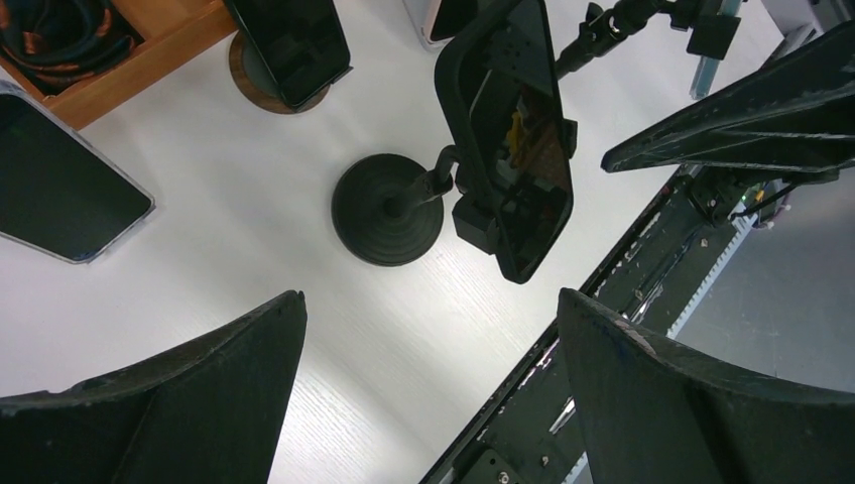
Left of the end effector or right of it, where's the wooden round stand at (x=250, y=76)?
Left
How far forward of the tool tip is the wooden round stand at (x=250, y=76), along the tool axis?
28.9 centimetres
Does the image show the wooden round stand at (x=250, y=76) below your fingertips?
No
